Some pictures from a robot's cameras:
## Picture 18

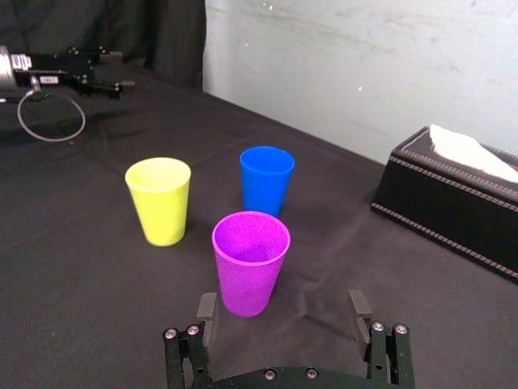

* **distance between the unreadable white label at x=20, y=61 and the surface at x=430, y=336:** 590 mm.
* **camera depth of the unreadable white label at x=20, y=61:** 425 mm.
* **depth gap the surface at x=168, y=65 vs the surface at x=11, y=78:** 589 mm.
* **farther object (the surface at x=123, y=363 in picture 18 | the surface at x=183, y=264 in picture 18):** The surface at x=183, y=264 in picture 18.
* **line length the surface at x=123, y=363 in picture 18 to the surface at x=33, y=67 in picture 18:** 408 mm.
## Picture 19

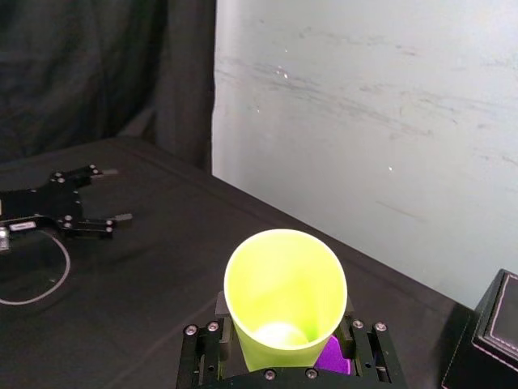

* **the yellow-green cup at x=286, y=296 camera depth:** 186 mm.
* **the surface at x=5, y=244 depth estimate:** 328 mm.
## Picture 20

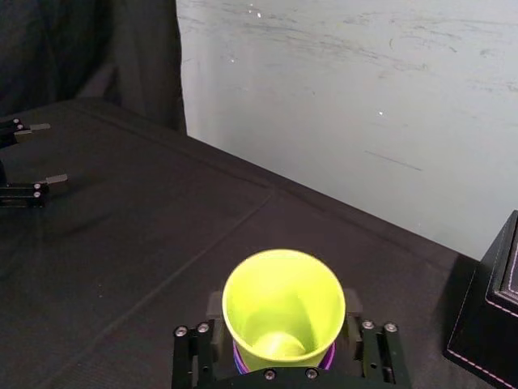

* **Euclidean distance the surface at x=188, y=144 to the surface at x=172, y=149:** 31 mm.
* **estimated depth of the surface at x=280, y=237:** 404 mm.
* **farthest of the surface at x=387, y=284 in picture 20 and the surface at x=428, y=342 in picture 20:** The surface at x=387, y=284 in picture 20.
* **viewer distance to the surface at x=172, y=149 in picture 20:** 573 mm.
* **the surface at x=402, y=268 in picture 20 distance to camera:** 369 mm.
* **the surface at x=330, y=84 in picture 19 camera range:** 730 mm.
